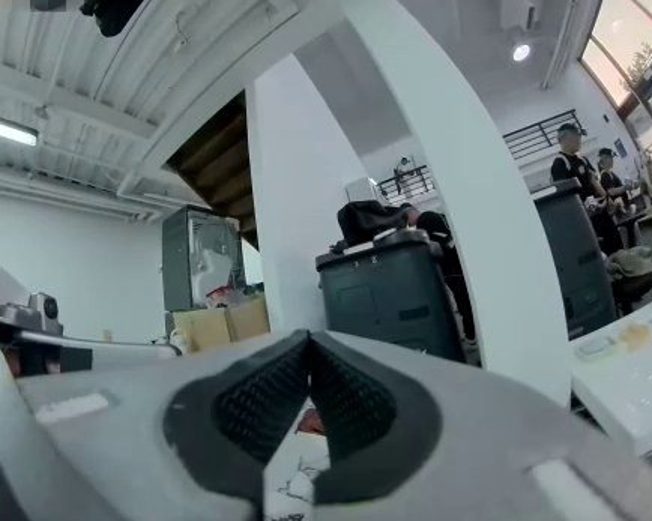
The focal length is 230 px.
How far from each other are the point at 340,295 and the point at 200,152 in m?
1.999

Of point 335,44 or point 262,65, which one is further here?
point 335,44

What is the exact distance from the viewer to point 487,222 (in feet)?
1.622

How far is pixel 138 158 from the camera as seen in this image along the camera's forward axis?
169.7 centimetres

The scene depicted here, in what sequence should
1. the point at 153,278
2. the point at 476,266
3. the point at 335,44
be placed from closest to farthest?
the point at 476,266
the point at 153,278
the point at 335,44

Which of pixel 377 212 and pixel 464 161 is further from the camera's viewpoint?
pixel 377 212

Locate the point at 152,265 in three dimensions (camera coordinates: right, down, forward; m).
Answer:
(-2.603, 0.160, 2.911)

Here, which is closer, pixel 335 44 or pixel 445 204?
pixel 445 204

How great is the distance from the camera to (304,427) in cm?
63.0

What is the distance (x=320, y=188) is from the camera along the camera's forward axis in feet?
5.885

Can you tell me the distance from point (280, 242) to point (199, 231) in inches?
37.51

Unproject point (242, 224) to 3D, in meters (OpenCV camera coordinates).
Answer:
(-1.049, -0.436, 2.711)

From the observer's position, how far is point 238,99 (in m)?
1.559

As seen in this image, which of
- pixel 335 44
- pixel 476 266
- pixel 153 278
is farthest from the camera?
pixel 335 44

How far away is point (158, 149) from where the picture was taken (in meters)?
1.658

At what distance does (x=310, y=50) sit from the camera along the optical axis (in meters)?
3.326

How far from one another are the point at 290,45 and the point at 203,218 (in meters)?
1.487

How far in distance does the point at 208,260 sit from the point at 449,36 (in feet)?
19.868

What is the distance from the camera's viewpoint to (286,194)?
1306mm

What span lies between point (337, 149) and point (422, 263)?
2.159m

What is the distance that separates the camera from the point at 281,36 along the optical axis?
973 millimetres

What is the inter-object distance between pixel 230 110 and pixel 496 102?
6765 mm

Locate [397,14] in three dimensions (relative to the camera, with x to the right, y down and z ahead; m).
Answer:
(0.312, -0.937, 0.559)
